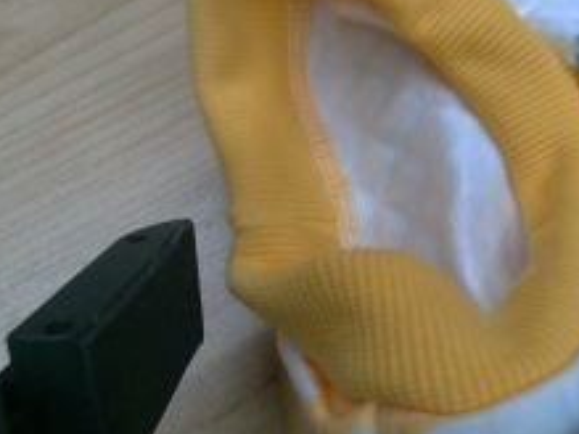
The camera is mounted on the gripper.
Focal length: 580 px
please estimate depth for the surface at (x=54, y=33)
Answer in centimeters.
That's 15.5 centimeters.
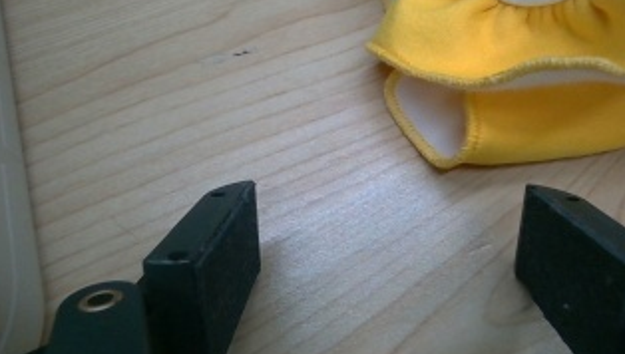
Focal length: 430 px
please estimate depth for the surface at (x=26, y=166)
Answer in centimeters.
That's 12.6 centimeters.
